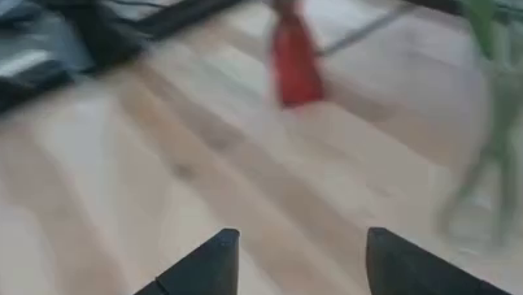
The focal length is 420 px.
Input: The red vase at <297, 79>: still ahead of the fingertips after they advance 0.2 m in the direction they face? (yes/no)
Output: Yes
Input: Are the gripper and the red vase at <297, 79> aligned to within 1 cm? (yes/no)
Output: No
